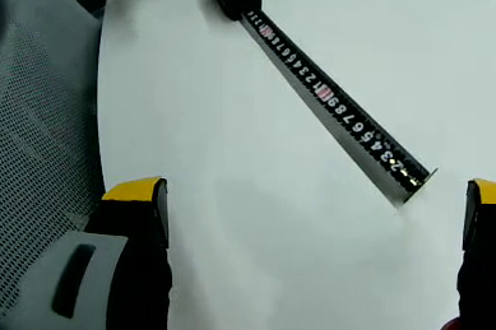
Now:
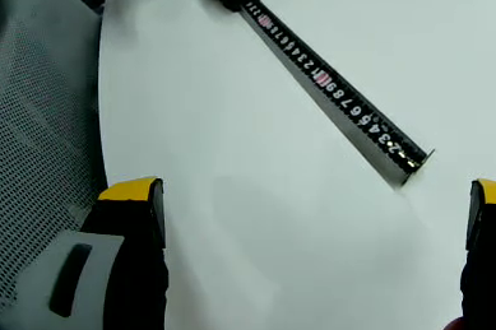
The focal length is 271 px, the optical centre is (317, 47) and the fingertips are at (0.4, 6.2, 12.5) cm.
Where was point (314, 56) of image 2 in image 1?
[316, 69]
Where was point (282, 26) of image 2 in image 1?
[283, 37]
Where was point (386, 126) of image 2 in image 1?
[389, 144]
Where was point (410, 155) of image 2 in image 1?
[412, 173]
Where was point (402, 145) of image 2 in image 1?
[404, 163]
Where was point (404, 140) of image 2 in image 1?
[407, 158]
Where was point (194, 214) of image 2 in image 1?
[194, 214]
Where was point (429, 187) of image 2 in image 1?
[429, 204]
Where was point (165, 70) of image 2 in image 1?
[164, 76]
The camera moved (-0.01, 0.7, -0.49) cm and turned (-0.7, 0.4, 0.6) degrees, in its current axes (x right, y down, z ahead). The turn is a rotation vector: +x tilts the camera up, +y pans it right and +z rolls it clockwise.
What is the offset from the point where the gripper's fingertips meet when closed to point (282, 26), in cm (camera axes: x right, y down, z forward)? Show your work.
Match in image 1: (283, 37)
Lens distortion: small
Without the rotation = (283, 37) rotated by (0.7, -0.4, -0.6) degrees = (281, 34)
Shift in y = 34 - 26 = 8 px, too small to triangulate
Depth by eye ~ 25.6 cm
Right of the camera = (x - centre x) * depth / focal length = (282 - 317) * 25.6 / 271 = -3.3 cm
Down from the camera = (y - centre y) * depth / focal length = (26 - 47) * 25.6 / 271 = -2.0 cm
Offset = (right, down, depth) - fingertips = (-3.3, -2.0, 25.6) - (0.4, 6.2, 12.5) = (-3.7, -8.2, 13.1) cm
Is that point where the fingertips would close? no
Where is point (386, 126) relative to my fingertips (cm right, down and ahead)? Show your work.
Match in image 1: (389, 144)
Lens distortion: too large to triangulate
Depth by eye ~ 17.6 cm
Right of the camera ~ 4.8 cm
Down from the camera ~ 5.4 cm
Offset = (right, down, depth) - fingertips = (4.8, 5.4, 17.6) - (0.4, 6.2, 12.5) = (4.4, -0.8, 5.1) cm
Is that point where the fingertips would close? no
